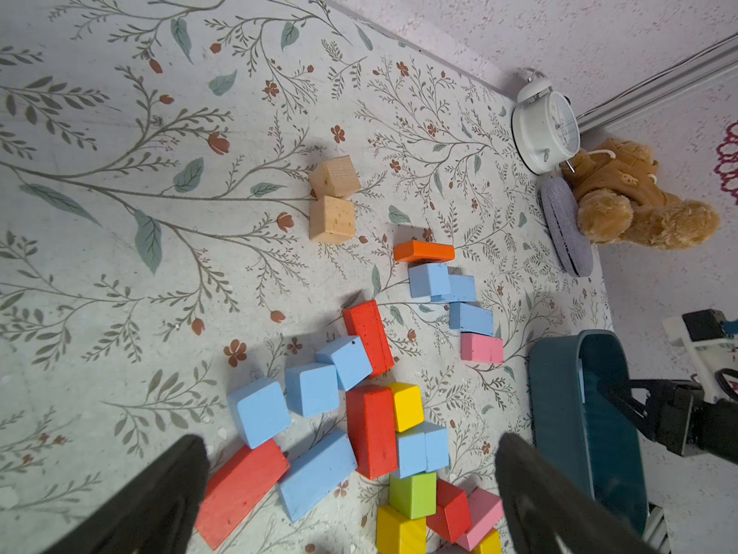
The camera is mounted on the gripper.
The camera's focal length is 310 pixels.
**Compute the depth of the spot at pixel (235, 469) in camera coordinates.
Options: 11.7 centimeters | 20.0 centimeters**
20.0 centimeters

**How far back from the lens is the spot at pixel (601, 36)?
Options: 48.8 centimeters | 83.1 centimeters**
48.8 centimeters

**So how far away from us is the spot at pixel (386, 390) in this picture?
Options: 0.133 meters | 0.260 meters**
0.260 meters

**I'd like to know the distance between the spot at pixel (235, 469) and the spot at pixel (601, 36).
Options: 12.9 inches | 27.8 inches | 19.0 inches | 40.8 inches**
27.8 inches

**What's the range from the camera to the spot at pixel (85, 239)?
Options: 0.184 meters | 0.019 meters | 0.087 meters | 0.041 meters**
0.184 meters

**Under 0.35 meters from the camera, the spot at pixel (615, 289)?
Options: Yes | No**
No

